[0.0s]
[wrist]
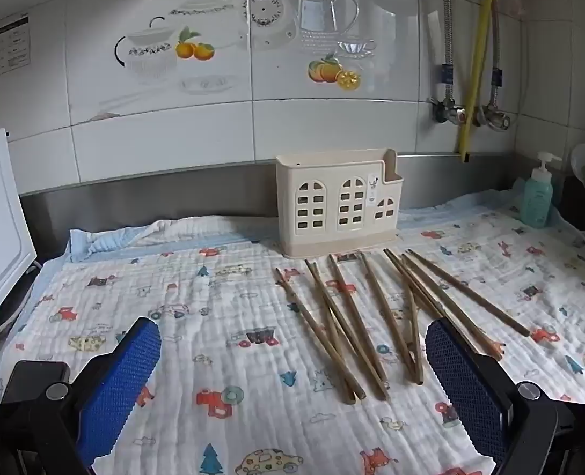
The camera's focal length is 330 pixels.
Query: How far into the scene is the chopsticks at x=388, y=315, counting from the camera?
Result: approximately 363 millimeters
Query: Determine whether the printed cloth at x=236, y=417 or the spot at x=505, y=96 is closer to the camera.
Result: the printed cloth at x=236, y=417
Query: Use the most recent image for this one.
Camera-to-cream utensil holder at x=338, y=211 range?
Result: approximately 472 millimeters
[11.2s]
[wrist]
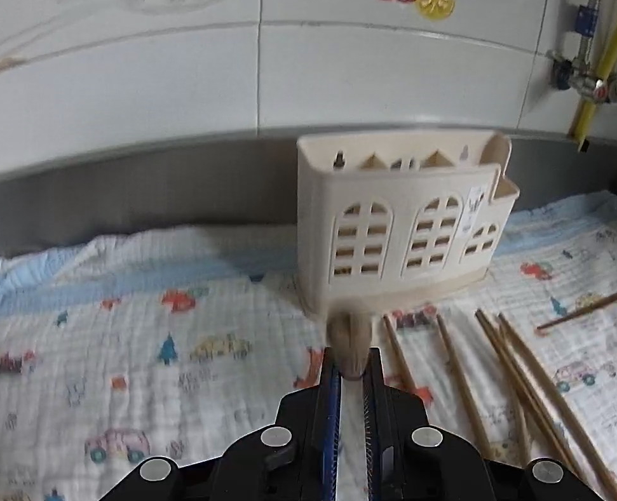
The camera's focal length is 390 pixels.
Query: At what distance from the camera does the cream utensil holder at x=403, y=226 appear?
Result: approximately 284 millimeters
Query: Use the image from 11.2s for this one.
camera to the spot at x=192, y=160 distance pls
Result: approximately 358 millimeters
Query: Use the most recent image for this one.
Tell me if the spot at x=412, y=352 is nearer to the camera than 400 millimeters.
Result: yes
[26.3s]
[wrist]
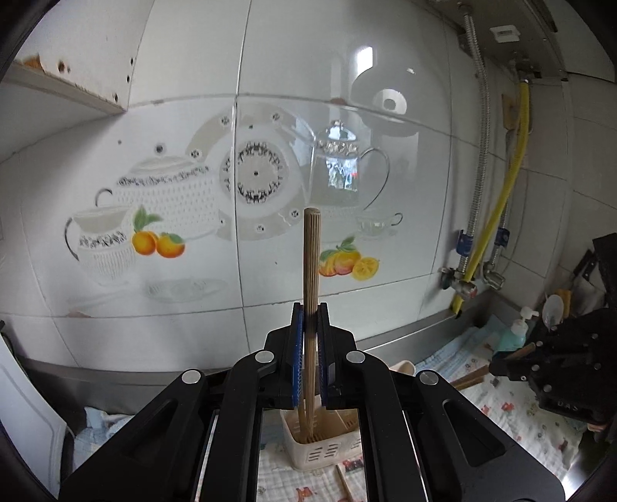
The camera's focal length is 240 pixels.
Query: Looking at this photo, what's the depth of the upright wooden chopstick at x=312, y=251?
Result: approximately 107 millimeters
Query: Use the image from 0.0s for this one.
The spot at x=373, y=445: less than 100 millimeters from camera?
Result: no
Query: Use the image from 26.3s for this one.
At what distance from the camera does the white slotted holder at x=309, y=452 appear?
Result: approximately 205 millimeters
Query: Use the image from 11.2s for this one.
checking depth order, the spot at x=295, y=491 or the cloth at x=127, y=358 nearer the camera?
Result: the spot at x=295, y=491
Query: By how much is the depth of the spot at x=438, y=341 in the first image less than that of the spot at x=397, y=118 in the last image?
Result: 171 millimeters
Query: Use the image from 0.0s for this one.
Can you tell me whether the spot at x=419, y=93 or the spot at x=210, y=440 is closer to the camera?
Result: the spot at x=210, y=440
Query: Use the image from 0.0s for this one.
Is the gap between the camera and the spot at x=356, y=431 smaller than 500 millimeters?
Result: yes
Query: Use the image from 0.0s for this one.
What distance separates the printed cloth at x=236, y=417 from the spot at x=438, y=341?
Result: approximately 215 millimeters
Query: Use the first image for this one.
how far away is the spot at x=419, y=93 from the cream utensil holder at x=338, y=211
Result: approximately 335 millimeters
